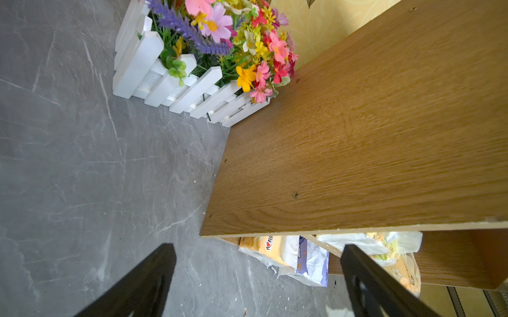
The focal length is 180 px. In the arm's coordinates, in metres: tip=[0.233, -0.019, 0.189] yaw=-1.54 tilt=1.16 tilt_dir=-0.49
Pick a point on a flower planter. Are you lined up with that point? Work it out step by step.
Flower planter: at (141, 78)
Spot straight below the gripper: (136, 249)
Error right in the image ≈ -0.056 m (measured parallel to the ground, though from here the point appears right of the landing spot)
Error up in the image ≈ 0.173 m
Image right, in the arm's axes = (cos(yaw), sin(yaw)) = (cos(-1.54), sin(-1.54)) = (0.031, -1.000)
Image up, in the arm's axes = (-sin(yaw), cos(yaw)) = (1.000, 0.031)
Move = error right * image right + error up * image up = -0.056 * (0.031, -1.000) + 0.173 * (1.000, 0.031) = (0.171, 0.061) m
Goal = tip + move = (0.233, -0.019) + (0.171, 0.061) = (0.404, 0.042) m
Length of the move = sqrt(0.171^2 + 0.061^2) = 0.182 m
Lined up (within 0.02 m)? 0.182 >= 0.02, so no
